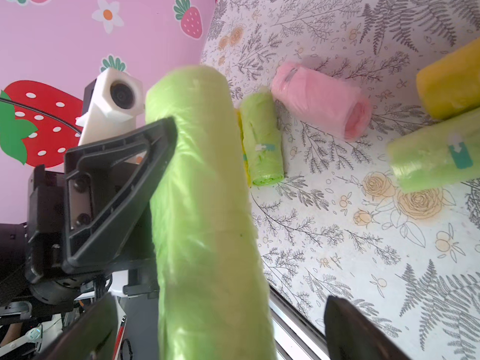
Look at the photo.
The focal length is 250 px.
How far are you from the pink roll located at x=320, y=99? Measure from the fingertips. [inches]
10.4in
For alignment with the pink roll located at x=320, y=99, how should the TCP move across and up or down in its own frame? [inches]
4.6in to the right, then 1.2in up
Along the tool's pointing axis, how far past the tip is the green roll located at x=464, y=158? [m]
0.128m
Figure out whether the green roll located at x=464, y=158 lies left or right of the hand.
Right
